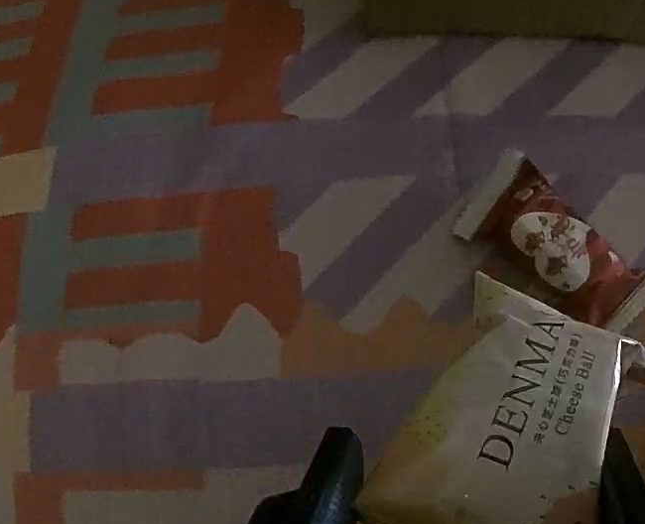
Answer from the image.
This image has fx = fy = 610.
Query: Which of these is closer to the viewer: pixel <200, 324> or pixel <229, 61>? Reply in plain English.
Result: It looks like pixel <200, 324> is nearer.
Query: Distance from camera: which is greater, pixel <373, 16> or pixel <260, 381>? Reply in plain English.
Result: I think pixel <373, 16>.
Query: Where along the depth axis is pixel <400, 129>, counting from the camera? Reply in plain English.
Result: About 20.5 cm from the camera.
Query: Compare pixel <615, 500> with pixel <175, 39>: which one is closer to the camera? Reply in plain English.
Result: Pixel <615, 500> sits closer.
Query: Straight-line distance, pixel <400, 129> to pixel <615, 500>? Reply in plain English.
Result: Roughly 14.9 cm.
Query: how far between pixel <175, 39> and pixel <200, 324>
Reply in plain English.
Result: The distance is about 11.5 cm.
